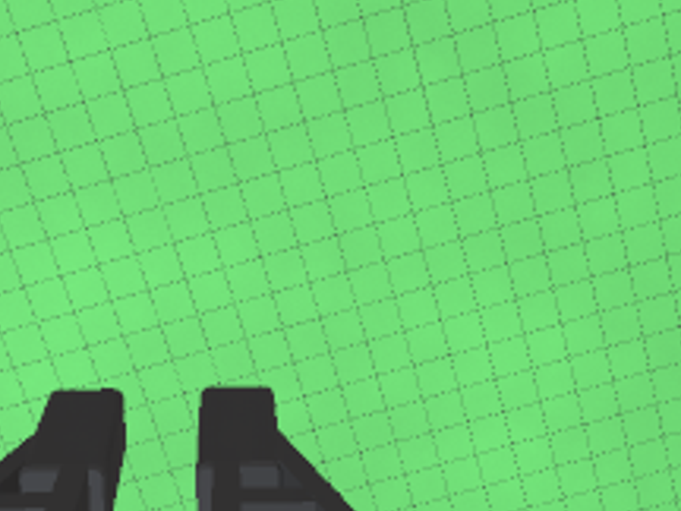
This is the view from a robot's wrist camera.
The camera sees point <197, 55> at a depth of 0.229 m.
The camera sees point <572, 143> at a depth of 0.244 m.
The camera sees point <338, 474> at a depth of 0.262 m.
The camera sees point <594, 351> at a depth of 0.260 m.
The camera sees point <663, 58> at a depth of 0.241 m.
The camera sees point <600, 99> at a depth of 0.242 m.
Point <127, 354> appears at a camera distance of 0.247 m.
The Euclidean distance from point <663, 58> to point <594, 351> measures 0.077 m.
